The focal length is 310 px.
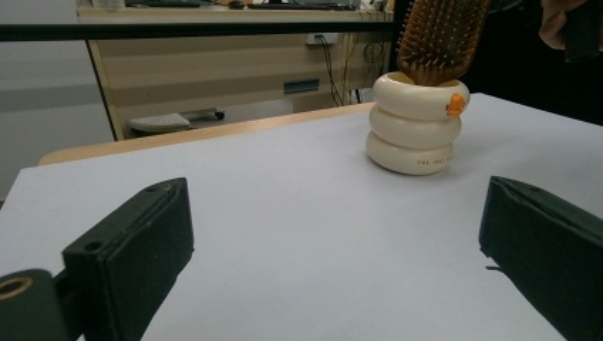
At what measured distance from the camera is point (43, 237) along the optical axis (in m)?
0.246

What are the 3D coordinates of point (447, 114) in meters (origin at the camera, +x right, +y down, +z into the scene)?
(0.145, -0.056, 0.307)

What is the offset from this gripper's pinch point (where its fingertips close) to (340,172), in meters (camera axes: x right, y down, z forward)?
(0.035, -0.005, 0.240)

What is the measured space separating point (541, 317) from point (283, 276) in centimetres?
16.8

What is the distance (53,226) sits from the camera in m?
0.258

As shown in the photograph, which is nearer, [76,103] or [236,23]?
[236,23]

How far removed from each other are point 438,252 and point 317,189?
128 millimetres

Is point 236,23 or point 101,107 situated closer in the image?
point 236,23

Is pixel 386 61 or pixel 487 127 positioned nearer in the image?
pixel 487 127

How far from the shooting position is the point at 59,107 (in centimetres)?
113.5

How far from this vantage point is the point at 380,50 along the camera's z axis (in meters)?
1.722

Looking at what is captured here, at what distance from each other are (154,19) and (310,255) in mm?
1243

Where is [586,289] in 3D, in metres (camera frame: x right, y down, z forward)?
(0.057, 0.024, 0.061)

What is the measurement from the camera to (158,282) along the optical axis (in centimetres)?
7.2

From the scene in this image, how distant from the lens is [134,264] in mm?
63

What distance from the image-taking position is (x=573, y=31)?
12.31 inches

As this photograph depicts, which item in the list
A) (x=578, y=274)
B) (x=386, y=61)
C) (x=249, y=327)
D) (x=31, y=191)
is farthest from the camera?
(x=386, y=61)

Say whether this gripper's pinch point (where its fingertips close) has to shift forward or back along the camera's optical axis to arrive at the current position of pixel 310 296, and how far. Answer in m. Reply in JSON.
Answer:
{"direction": "forward", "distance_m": 0.091}

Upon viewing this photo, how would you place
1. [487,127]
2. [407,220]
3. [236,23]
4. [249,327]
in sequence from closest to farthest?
[249,327] → [407,220] → [487,127] → [236,23]

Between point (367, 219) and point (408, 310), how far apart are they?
0.093 metres

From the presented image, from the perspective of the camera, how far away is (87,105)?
3.884 ft

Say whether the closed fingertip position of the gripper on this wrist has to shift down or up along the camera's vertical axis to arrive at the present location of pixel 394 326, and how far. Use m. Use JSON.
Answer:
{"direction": "down", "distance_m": 0.087}

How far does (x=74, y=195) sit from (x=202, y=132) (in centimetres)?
22.4

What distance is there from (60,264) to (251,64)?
1372 millimetres

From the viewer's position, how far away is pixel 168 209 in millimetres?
77

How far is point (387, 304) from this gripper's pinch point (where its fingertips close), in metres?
0.126

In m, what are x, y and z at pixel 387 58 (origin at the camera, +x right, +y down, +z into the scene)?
(0.492, -0.644, 1.771)
